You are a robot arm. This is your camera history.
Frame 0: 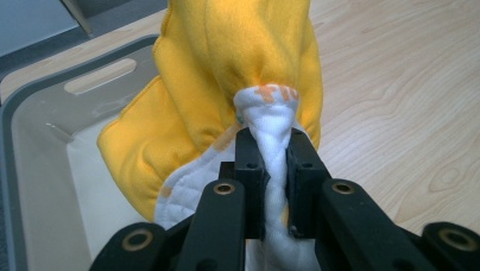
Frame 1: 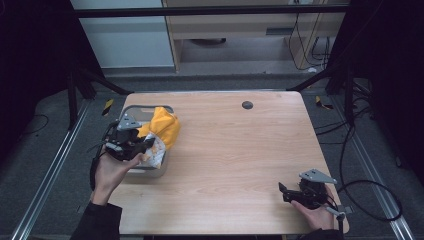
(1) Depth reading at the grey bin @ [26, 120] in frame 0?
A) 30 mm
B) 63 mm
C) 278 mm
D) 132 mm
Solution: C
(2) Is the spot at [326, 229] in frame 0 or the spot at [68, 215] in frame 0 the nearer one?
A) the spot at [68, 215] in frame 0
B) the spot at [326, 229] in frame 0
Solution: B
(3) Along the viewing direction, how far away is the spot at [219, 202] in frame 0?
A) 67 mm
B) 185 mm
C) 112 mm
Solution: A
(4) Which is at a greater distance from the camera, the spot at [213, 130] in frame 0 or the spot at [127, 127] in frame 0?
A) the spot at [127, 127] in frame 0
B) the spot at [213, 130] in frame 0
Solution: A
